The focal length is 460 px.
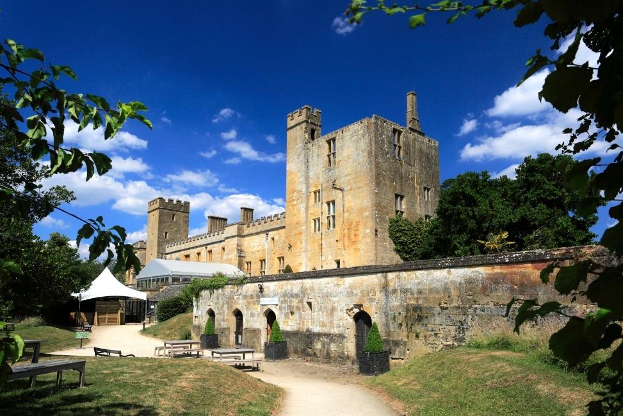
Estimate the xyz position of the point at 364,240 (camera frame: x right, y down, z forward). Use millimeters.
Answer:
(3199, 1967, 27466)

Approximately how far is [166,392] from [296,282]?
11230 millimetres

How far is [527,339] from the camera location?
447 inches

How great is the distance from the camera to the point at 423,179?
102ft

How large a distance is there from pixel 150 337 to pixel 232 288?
8.05m

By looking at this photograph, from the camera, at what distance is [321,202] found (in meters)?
30.6

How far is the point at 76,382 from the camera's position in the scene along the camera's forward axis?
954 cm

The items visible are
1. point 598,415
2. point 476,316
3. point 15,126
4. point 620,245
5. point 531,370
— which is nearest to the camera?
point 620,245

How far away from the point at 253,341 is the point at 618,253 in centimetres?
2220

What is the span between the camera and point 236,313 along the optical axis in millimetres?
24139

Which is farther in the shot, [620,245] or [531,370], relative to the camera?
[531,370]

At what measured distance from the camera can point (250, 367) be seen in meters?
16.6

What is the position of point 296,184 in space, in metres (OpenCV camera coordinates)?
(-1.06, -1.70, 32.81)

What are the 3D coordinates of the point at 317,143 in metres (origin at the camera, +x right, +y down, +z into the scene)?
(0.44, -4.50, 31.74)

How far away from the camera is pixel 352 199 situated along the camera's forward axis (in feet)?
94.0

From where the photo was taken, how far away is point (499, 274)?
1307 centimetres

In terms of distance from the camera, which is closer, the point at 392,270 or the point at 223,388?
the point at 223,388

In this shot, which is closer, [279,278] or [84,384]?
[84,384]

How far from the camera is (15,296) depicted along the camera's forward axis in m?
14.6

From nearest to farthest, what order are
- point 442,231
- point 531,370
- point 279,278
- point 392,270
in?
point 531,370 → point 392,270 → point 279,278 → point 442,231

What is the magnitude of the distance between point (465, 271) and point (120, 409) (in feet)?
33.1

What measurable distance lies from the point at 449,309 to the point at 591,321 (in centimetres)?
1341

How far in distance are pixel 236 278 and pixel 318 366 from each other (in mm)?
8178
